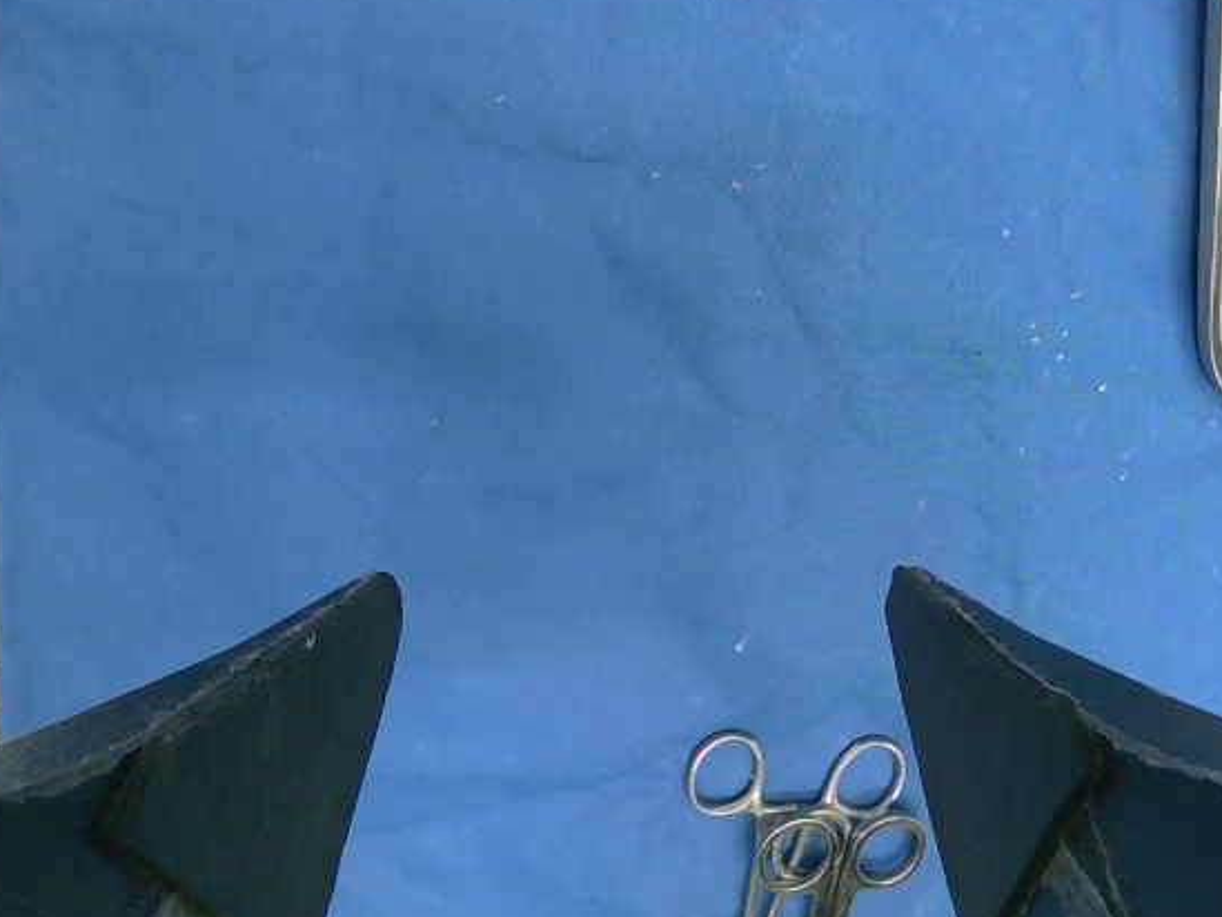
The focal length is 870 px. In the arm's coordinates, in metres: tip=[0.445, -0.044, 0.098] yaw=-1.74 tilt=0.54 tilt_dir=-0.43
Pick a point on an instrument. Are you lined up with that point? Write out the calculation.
Instrument: pixel (809, 846)
Spot straight below the gripper: (611, 440)
Offset right in the image ≈ 0.059 m
Offset up in the image ≈ -0.140 m
Image right, in the arm's axes = (cos(yaw), sin(yaw)) = (cos(-1.74), sin(-1.74)) = (-0.168, -0.986)
Image up, in the arm's axes = (-sin(yaw), cos(yaw)) = (0.986, -0.168)
Move = offset right * image right + offset up * image up = 0.059 * (-0.168, -0.986) + (-0.140) * (0.986, -0.168) = (-0.148, -0.035) m
Target = tip + move = (0.445, -0.044) + (-0.148, -0.035) = (0.297, -0.079) m
Distance to move = sqrt((-0.148)^2 + (-0.035)^2) = 0.152 m
Lined up (within 0.02 m)? 0.152 >= 0.02, so no
